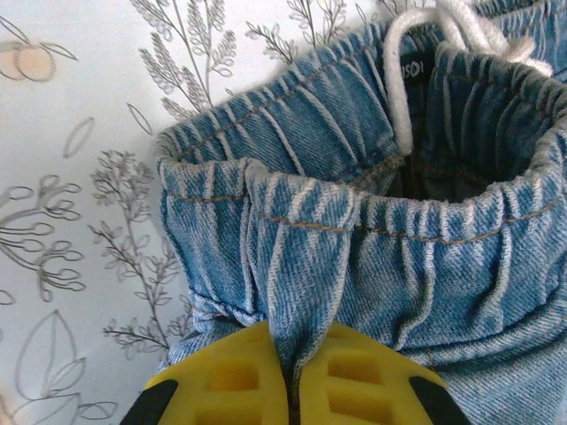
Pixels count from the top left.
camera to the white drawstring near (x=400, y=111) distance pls about 14.5 centimeters
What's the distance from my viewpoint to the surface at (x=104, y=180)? about 10.5 centimeters
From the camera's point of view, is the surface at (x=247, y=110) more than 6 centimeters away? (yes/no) yes
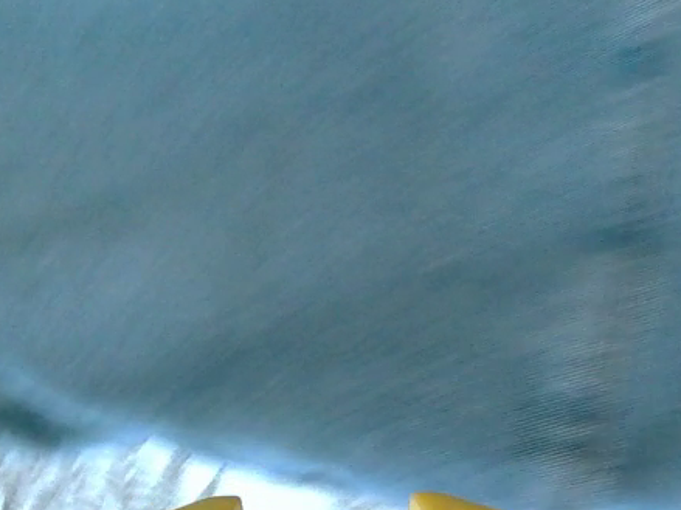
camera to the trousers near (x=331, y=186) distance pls about 24.3 centimeters
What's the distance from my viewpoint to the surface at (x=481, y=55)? about 23.2 centimeters
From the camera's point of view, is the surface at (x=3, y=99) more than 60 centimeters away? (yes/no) no
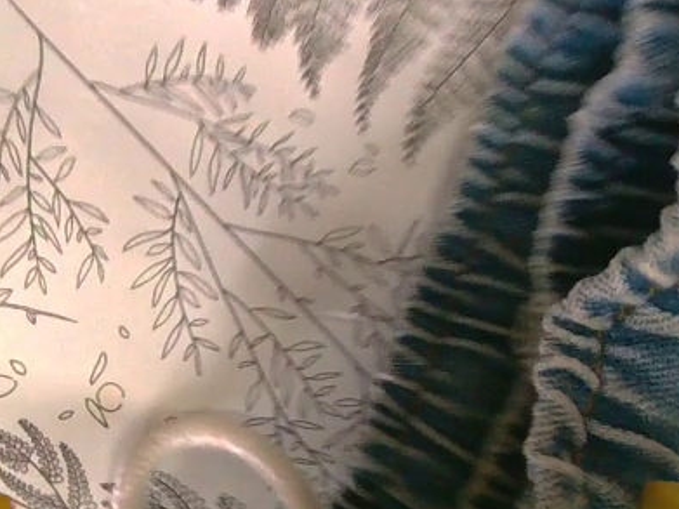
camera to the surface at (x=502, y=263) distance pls about 14.3 centimeters
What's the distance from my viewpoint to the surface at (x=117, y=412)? about 13.9 centimeters
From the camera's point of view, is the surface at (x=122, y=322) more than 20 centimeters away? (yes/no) no
